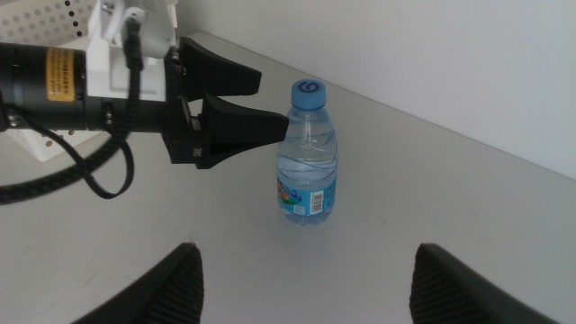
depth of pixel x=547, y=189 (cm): 52
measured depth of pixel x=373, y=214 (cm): 48
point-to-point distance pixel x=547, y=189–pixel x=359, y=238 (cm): 26
